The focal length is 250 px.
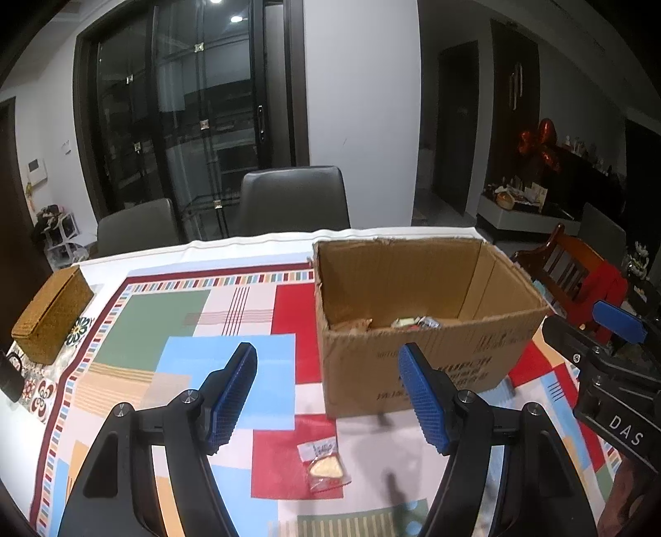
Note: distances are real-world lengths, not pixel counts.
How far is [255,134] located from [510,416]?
1490mm

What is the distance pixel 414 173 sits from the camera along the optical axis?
1.28 meters

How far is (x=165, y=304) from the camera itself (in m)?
0.43

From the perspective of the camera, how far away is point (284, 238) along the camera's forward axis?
0.62 m

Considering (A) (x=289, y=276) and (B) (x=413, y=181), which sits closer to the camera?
(A) (x=289, y=276)

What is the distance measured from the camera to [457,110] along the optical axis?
2.25 m

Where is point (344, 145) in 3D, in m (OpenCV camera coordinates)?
(0.088, -0.696, 1.171)

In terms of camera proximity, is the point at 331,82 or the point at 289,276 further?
the point at 331,82

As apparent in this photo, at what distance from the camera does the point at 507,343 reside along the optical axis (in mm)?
199

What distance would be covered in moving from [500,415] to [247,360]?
10.3 cm

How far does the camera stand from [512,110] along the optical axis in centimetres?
150.5

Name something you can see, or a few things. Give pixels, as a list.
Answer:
- clear cookie packet (324, 464)

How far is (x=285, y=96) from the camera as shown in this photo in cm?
105.4

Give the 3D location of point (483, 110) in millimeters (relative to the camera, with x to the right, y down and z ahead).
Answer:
(1550, -1689, 1734)

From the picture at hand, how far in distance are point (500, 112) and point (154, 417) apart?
9.082 ft

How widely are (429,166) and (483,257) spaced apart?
3.44m

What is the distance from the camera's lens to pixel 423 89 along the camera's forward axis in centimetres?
255.8

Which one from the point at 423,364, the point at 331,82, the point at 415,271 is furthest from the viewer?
the point at 331,82
